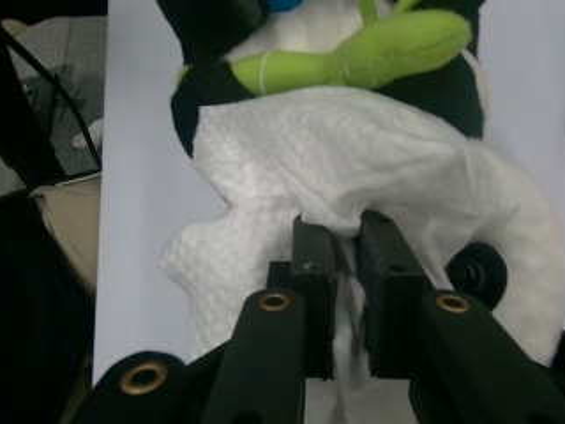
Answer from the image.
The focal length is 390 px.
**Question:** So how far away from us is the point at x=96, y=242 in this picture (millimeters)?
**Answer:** Roughly 366 mm.

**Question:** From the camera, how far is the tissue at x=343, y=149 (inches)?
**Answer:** Roughly 3.7 in.

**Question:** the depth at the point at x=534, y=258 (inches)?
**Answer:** Roughly 4.0 in.

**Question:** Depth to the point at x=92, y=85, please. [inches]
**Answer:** Roughly 52.3 in.

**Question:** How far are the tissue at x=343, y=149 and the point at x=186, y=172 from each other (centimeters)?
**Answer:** Roughly 18.6 cm.

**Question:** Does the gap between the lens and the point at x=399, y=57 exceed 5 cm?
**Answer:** Yes.

